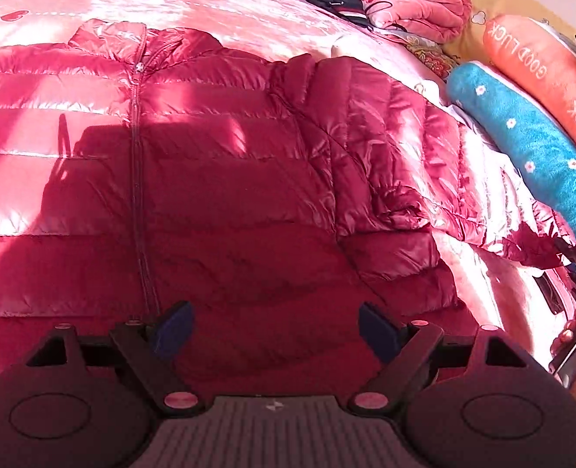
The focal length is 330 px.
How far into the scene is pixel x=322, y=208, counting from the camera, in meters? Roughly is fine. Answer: 0.26 m
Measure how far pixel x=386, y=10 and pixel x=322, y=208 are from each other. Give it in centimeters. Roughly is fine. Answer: 102 cm
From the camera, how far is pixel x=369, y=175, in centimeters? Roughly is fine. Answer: 28 cm
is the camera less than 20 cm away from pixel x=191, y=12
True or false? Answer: false
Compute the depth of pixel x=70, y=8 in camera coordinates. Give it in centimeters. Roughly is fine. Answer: 28 cm
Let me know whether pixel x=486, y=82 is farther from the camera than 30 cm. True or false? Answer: true
